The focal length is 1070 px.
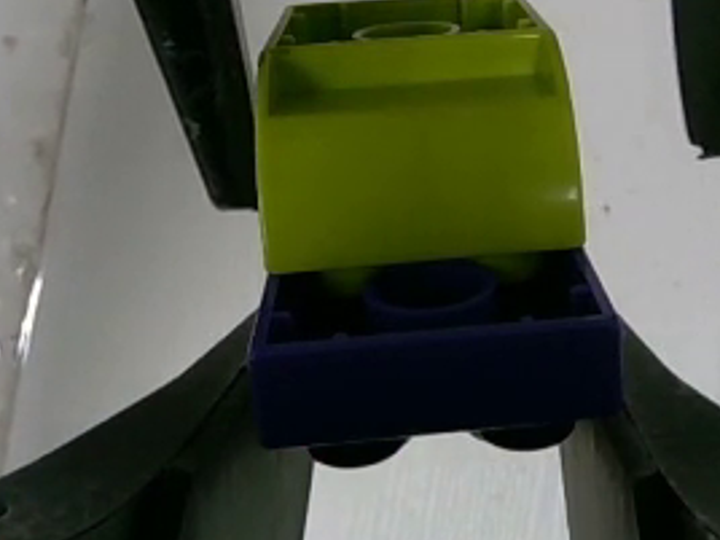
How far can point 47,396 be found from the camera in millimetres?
427

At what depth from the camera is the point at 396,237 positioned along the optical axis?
0.104m

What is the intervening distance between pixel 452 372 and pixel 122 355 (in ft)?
1.133

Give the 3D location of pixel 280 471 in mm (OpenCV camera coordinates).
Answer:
(-8, 22, 119)

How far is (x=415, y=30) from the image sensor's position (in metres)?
0.130

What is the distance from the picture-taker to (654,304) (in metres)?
0.385

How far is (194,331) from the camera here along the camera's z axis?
417mm

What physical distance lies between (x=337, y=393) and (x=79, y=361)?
34.9 centimetres

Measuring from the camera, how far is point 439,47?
0.110m

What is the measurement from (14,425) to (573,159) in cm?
36.6

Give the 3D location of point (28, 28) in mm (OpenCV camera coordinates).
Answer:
(-132, -98, 435)

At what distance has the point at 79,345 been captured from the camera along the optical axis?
42.5cm

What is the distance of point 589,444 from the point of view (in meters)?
0.102

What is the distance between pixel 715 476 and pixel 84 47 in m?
0.390

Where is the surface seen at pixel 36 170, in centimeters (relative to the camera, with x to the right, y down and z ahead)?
(-12.6, -4.0, 43.1)

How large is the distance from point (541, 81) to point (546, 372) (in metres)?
0.031

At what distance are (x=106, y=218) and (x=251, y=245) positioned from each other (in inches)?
2.32

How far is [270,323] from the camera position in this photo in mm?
99
